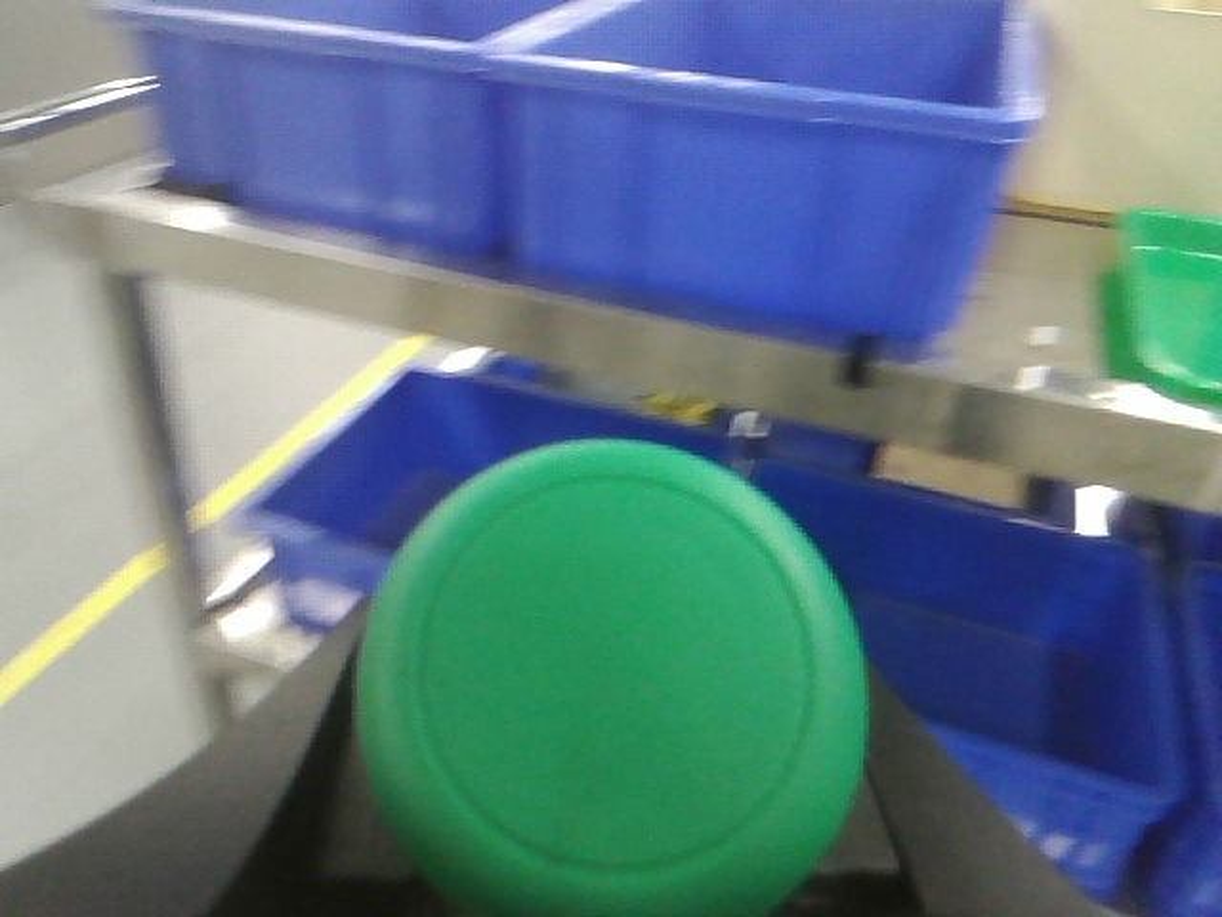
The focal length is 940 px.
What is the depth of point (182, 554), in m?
1.010
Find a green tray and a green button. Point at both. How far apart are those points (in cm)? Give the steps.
Green tray: at (1169, 287), depth ≈ 75.3 cm
Green button: at (611, 679), depth ≈ 7.8 cm
Gap across the image ≈ 47.3 cm
Depth gap = 75.3 - 7.8 = 67.5 cm
Total distance = sqrt(gap across the image^2 + depth gap^2) = sqrt(47.3^2 + 67.5^2) = 82.4 cm
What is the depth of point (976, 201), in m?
0.583
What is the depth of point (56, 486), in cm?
195.7
